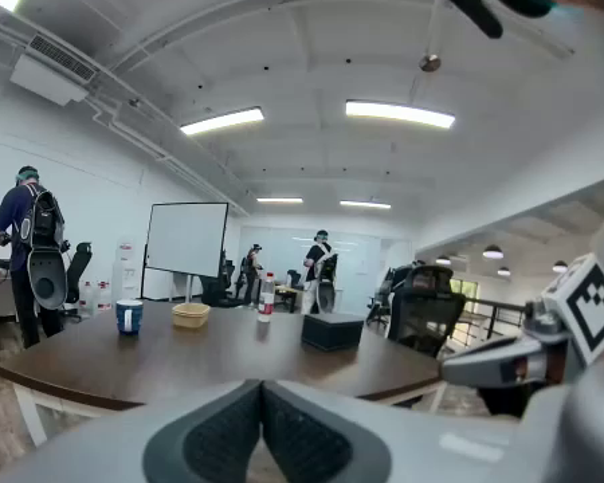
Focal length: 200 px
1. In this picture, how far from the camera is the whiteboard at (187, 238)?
around 2.35 metres
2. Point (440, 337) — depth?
around 0.91 metres
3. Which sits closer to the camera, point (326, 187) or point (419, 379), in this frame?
point (419, 379)
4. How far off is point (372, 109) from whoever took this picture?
around 2.29 metres
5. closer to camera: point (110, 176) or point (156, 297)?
point (110, 176)
